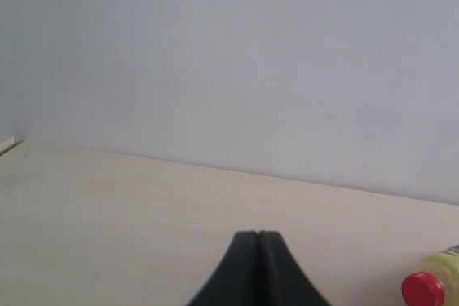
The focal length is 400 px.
How far above or below the gripper's pointing line does the red cap at [423, 292] sit in the in-hand camera? Answer in meters. Reply in plain English. Shift 0.212m down to line up.
How far apart sideways are the gripper tips and the red cap at [423, 292], and in what direction? Answer in meters. Reply in plain English. 0.172m right or so.
Would the hand remain short of the red cap at [423, 292] following a 0.1m forward move along its axis? yes
